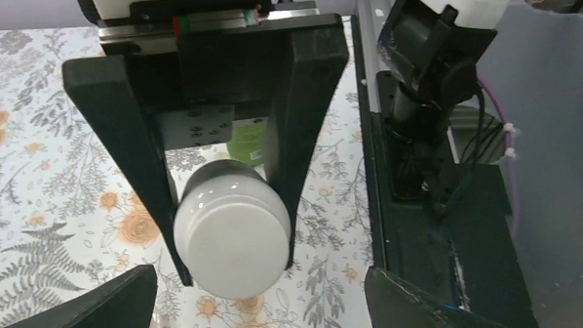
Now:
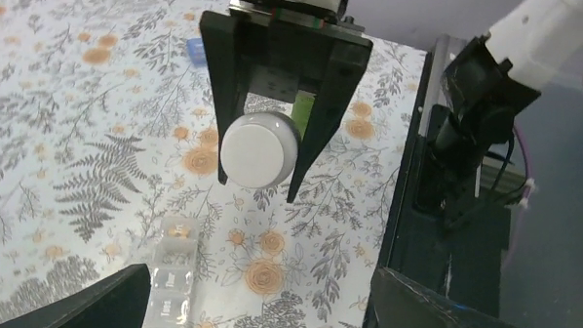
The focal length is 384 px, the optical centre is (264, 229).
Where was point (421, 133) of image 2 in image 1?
[374, 109]
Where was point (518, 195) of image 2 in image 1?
[498, 142]
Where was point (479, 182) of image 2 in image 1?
[454, 145]
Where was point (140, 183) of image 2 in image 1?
[79, 277]
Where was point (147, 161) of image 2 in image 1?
[80, 248]
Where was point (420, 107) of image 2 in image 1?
[363, 80]
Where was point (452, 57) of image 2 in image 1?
[380, 15]
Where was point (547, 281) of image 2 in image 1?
[566, 236]
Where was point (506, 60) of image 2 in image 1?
[447, 6]
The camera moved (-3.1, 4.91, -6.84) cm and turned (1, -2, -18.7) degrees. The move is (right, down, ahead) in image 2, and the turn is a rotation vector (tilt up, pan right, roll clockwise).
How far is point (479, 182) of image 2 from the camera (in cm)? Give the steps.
Match in image 1: (454, 145)
Lens distortion: small
Without the rotation = (454, 145) rotated by (-1, 2, 18.7) degrees = (487, 219)
Parallax in y = 219 − 182 = 37 px
Pixels from centre = 219 − 229 = -10 px
Depth = (focal length × move down − pixels from centre × move ahead) / parallax = (384 × 4.91 − (-10) × (-6.84)) / 37 = (1885.44 − 68.4) / 37 = 1817.04 / 37 = 49.1 cm
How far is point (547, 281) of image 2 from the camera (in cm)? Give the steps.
Match in image 1: (566, 236)
Lens distortion: small
Without the rotation = (566, 236) rotated by (-1, 2, 18.7) degrees = (569, 345)
Parallax in y = 345 − 281 = 64 px
Pixels from centre = 345 − 229 = 116 px
Depth = (focal length × move down − pixels from centre × move ahead) / parallax = (384 × 4.91 − 116 × (-6.84)) / 64 = (1885.44 − (-793.44)) / 64 = 2678.88 / 64 = 41.9 cm
